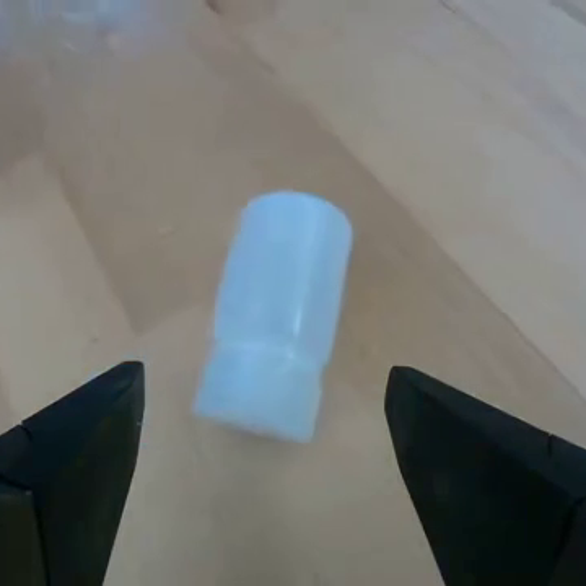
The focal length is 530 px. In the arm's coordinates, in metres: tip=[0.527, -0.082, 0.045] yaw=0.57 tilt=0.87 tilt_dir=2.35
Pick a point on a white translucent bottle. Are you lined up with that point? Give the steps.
White translucent bottle: pixel (277, 306)
Going straight down, the gripper lands at: (286, 423)
Error right in the picture ≈ 0.001 m
Error up in the picture ≈ 0.027 m
Picture right, in the arm's axes = (cos(yaw), sin(yaw)) = (cos(0.57), sin(0.57)) = (0.842, 0.540)
Picture up, in the arm's axes = (-sin(yaw), cos(yaw)) = (-0.540, 0.842)
Move = error right × picture right + error up × picture up = 0.001 × (0.842, 0.540) + 0.027 × (-0.540, 0.842) = (-0.014, 0.023) m
Target = tip + move = (0.527, -0.082) + (-0.014, 0.023) = (0.513, -0.059) m
Distance to move = √((-0.014)² + 0.023²) = 0.027 m
Lined up (within 0.02 m)? 0.027 ≥ 0.02, so no
